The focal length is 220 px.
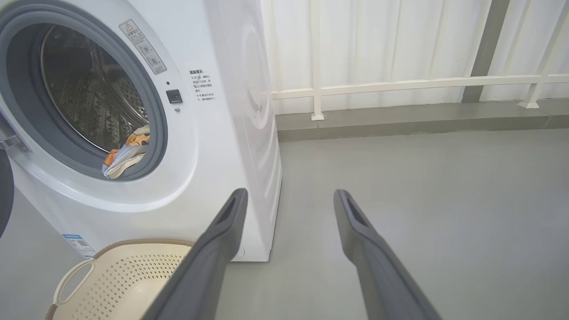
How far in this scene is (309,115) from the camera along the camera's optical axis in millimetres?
1162

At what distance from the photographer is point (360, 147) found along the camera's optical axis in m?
1.00

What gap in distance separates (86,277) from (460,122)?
144.5cm

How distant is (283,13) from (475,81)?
0.96 m

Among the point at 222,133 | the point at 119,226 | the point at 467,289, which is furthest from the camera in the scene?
the point at 119,226

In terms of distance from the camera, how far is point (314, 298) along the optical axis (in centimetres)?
47.4

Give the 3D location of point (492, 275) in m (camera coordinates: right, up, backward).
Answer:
(0.472, -0.259, -0.449)

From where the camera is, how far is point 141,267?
54.7 cm

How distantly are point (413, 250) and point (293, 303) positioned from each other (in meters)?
0.33

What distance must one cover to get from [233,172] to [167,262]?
326 millimetres

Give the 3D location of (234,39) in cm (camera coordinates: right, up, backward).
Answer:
(-7.8, 20.4, -37.0)

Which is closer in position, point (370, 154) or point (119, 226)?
point (119, 226)

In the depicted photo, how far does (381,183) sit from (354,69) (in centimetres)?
58.5

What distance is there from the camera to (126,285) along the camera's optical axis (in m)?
0.55

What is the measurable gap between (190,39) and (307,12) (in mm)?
815

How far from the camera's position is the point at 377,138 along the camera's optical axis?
1.06 m

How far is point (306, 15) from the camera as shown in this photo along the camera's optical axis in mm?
928

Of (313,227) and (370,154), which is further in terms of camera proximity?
(370,154)

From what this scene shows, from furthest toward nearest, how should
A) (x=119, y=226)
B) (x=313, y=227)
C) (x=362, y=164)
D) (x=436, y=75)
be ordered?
1. (x=436, y=75)
2. (x=362, y=164)
3. (x=313, y=227)
4. (x=119, y=226)

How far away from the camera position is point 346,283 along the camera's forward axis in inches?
19.36

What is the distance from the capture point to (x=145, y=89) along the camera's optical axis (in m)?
0.36

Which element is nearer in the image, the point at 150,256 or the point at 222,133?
the point at 222,133

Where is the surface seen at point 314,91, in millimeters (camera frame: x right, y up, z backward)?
(168, 330, -1059)
